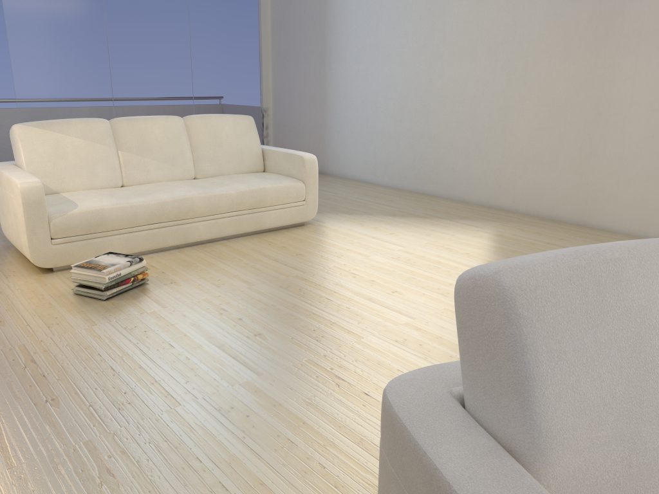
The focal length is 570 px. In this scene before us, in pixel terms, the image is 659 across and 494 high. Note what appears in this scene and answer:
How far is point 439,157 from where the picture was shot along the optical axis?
573 cm

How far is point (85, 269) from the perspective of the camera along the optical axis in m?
3.04

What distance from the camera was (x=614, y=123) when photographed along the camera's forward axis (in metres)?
4.37

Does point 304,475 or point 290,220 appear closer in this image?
point 304,475

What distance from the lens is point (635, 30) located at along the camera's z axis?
4143mm

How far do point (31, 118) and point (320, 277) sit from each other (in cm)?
431

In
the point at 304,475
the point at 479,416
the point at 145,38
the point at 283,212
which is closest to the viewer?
the point at 479,416

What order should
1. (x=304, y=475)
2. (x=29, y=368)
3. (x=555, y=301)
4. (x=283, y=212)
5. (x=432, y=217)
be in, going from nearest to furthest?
(x=555, y=301) < (x=304, y=475) < (x=29, y=368) < (x=283, y=212) < (x=432, y=217)

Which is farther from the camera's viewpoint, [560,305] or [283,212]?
[283,212]

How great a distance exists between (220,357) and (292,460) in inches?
29.7

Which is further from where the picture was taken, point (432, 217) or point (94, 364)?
point (432, 217)

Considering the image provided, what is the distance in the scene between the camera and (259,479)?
1678 millimetres

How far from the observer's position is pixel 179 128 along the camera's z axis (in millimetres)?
4426

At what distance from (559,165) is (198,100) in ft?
14.6

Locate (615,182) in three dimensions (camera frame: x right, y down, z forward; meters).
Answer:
(2.22, -0.50, 4.44)

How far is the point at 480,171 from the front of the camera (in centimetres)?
538

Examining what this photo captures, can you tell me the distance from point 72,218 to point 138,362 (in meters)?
1.46

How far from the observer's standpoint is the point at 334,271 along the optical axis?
11.5 ft

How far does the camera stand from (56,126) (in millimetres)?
3880

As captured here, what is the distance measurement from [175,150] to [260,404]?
281cm

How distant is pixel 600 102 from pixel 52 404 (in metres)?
4.25

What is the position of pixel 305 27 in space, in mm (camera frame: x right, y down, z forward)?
(-295, -2679, 6978)

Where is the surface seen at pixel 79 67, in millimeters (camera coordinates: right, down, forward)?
(-2712, -1951, 6191)
